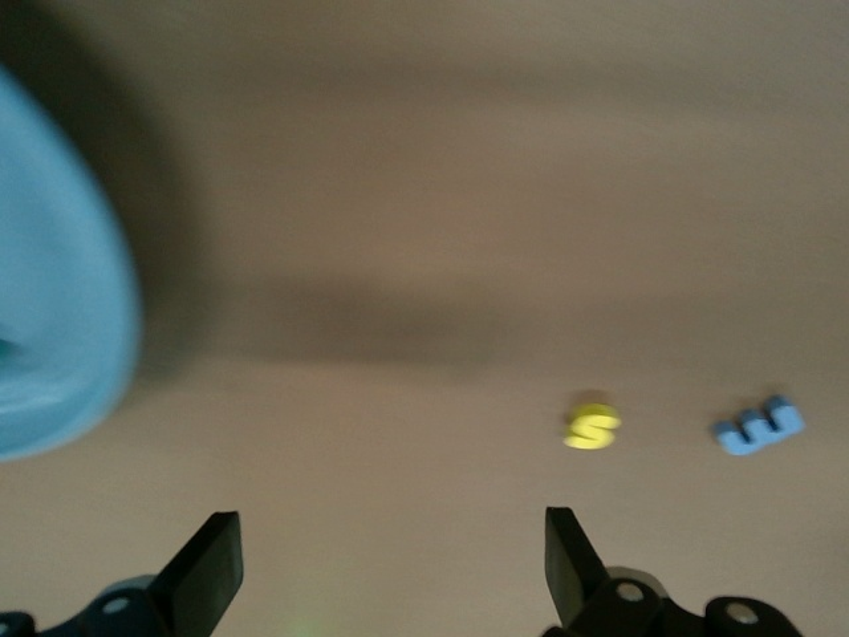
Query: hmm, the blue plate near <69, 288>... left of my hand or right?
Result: The blue plate near <69, 288>? left.
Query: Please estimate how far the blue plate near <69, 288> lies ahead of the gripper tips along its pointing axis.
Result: The blue plate near <69, 288>: 1.1 inches.
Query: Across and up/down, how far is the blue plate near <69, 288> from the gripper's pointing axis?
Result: It's 4.8 inches to the left and 2.9 inches up in the gripper's frame.
